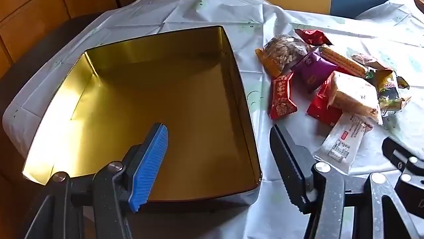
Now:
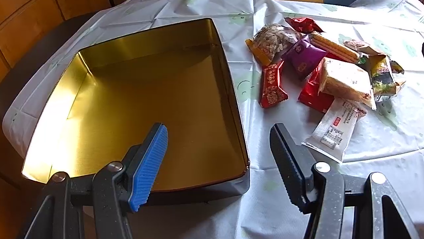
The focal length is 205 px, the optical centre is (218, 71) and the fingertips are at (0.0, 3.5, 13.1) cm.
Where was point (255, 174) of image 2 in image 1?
[263, 185]
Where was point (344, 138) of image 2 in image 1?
[350, 152]
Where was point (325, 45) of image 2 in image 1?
[334, 58]
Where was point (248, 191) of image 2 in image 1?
[256, 202]
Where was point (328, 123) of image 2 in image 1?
[336, 137]
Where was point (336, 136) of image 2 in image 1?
[343, 150]
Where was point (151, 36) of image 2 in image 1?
[159, 40]
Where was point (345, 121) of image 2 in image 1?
[352, 135]
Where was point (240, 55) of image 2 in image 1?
[250, 65]
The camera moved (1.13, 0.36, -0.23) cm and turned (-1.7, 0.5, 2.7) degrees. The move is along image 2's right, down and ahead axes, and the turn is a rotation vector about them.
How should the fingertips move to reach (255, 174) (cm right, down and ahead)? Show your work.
Match in image 1: (263, 185)
Lens distortion: too large to triangulate
Depth by eye ≈ 18.6 cm
Right of the camera ≈ 3.8 cm
Down from the camera ≈ 10.4 cm
From the fingertips = (right, down, depth) − fingertips = (3.8, 10.4, 18.6) − (0.0, 3.5, 13.1) = (3.8, 6.9, 5.5) cm
Between the fingers? no
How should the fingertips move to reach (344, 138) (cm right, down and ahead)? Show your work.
Match in image 1: (350, 152)
Lens distortion: too large to triangulate
Depth by eye ≈ 18.1 cm
Right of the camera ≈ 13.5 cm
Down from the camera ≈ 7.3 cm
From the fingertips = (right, down, depth) − fingertips = (13.5, 7.3, 18.1) − (0.0, 3.5, 13.1) = (13.5, 3.8, 5.0) cm
Between the fingers? no
